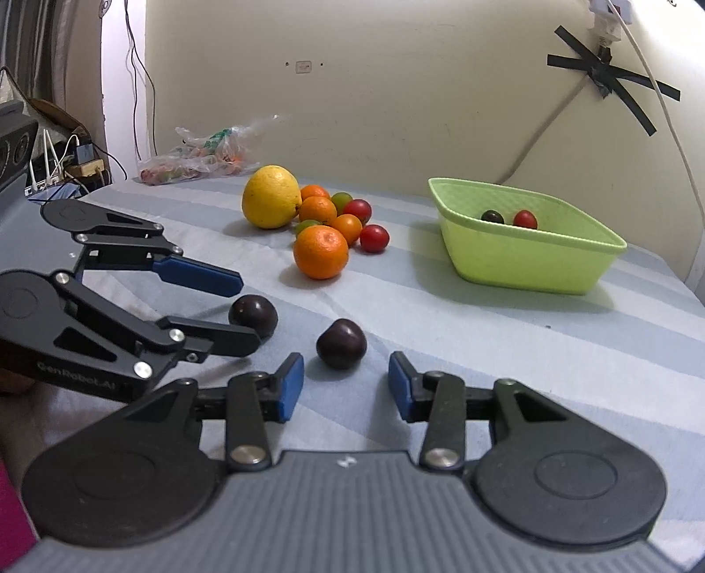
Which 3D move takes the green basket near (571,249) to the red fruit near (373,237), stated as camera left/right, up/down and forward/back distances? (Unit: cm)
Answer:
left by 13.8 cm, up by 1.4 cm, forward by 7.7 cm
Is it left or right that the plastic bag near (221,154) needs to move in order to be horizontally centred in the image?
Answer:
right
Direction in the image for moving the plastic bag near (221,154) to the green basket near (571,249)? Answer up or down.
Answer:
down
Looking at the green basket near (571,249), would the plastic bag near (221,154) have to come closer to the camera or go farther from it to end up there?
Answer:
closer
So the gripper opens to 5 cm. Is the red fruit near (373,237) too wide for it? True or false?
Answer:
false
